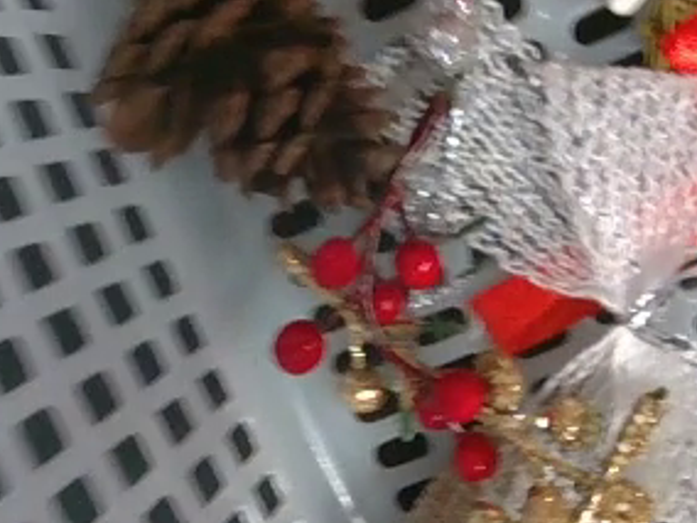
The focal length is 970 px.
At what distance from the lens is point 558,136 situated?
15.2 centimetres

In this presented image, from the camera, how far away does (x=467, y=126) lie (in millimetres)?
153

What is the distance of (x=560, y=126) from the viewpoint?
152 mm

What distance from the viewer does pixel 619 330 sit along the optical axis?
0.523 feet

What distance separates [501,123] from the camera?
5.99 inches

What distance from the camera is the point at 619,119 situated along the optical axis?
15.2cm

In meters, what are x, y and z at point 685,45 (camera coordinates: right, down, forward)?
(0.053, -0.034, 0.154)

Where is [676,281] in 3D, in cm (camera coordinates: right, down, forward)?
(5.7, 0.3, 17.1)

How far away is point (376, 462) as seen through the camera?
18.2 centimetres

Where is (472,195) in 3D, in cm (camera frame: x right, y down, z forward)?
(2.0, -1.1, 15.7)

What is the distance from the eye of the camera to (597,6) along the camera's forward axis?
0.165m

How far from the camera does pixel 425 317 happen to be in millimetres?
176
